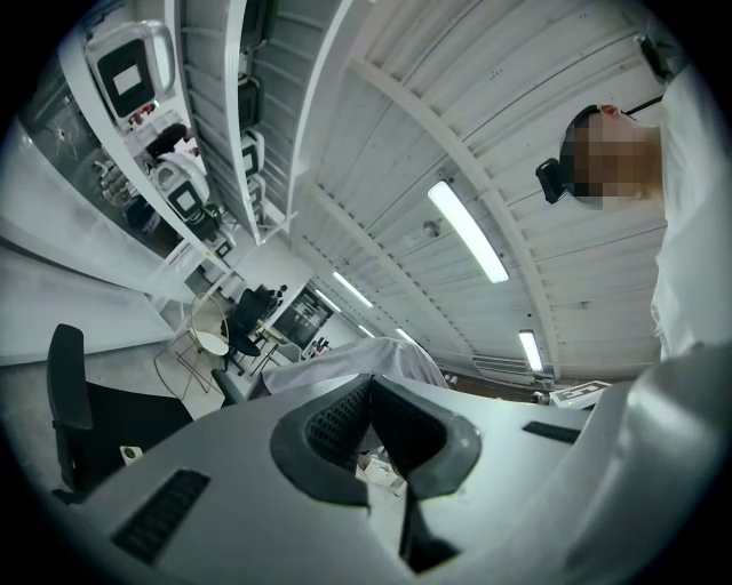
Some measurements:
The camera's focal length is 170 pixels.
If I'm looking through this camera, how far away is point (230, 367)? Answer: Roughly 1.87 metres.
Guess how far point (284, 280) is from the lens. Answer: Close to 4.60 metres.
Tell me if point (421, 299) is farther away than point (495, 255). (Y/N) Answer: Y.
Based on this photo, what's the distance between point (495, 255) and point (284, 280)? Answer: Looks like 4.80 metres.
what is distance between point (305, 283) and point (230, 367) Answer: roughly 3.22 metres
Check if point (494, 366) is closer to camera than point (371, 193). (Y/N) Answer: N.
